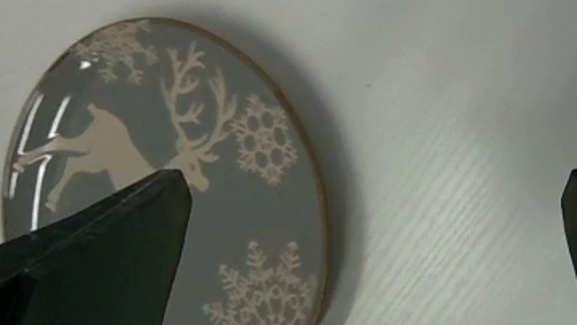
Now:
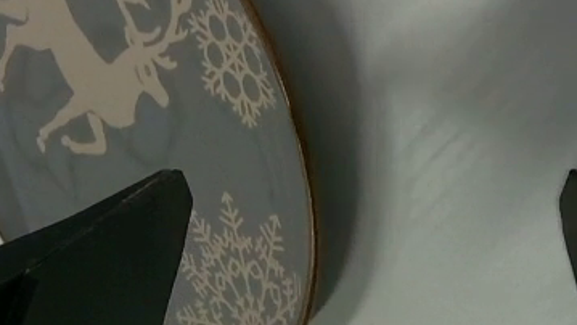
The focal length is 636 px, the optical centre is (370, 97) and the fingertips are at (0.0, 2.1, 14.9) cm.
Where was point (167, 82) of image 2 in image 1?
[208, 172]
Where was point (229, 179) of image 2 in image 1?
[255, 229]
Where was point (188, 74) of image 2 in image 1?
[227, 162]
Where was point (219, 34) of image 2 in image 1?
[254, 127]
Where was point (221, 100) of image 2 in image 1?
[252, 172]
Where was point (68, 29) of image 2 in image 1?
[126, 152]
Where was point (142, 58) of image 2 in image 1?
[188, 159]
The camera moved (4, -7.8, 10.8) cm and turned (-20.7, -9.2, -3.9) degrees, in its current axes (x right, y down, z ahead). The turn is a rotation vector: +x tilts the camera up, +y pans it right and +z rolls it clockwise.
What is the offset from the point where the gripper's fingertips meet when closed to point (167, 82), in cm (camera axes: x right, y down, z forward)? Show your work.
Same point in image 1: (208, 172)
Lens distortion: small
Without the rotation = (208, 172) rotated by (20.7, 9.2, 3.9) degrees = (315, -68)
Shift in y = -68 − 82 = -150 px
Pixels from centre = -68 − 97 = -165 px
Depth = (focal length × move down − pixels from centre × move ahead) / shift = (636 × (-7.8) − (-165) × 10.8) / (-150) = (-4960.8 − (-1782)) / (-150) = -3178.8 / (-150) = 21.2 cm
Right of the camera = (x − centre x) × depth / focal length = (167 − 370) × 21.2 / 636 = -6.8 cm
Down from the camera = (y − centre y) × depth / focal length = (82 − 97) × 21.2 / 636 = -0.5 cm
Offset = (right, down, depth) − fingertips = (-6.8, -0.5, 21.2) − (0.0, 2.1, 14.9) = (-6.8, -2.6, 6.3) cm
Between the fingers? no
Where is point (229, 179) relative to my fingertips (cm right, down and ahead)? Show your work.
Same point in image 1: (255, 229)
Lens distortion: small
Without the rotation = (255, 229) rotated by (20.7, 9.2, 3.9) degrees = (359, -9)
Shift in y = -9 − 179 = -188 px
Pixels from centre = -9 − 97 = -106 px
Depth = (focal length × move down − pixels from centre × move ahead) / shift = (636 × (-7.8) − (-106) × 10.8) / (-188) = (-4960.8 − (-1144.8)) / (-188) = -3816 / (-188) = 20.3 cm
Right of the camera = (x − centre x) × depth / focal length = (229 − 370) × 20.3 / 636 = -4.5 cm
Down from the camera = (y − centre y) × depth / focal length = (179 − 97) × 20.3 / 636 = 2.6 cm
Offset = (right, down, depth) − fingertips = (-4.5, 2.6, 20.3) − (0.0, 2.1, 14.9) = (-4.5, 0.5, 5.4) cm
Between the fingers? no
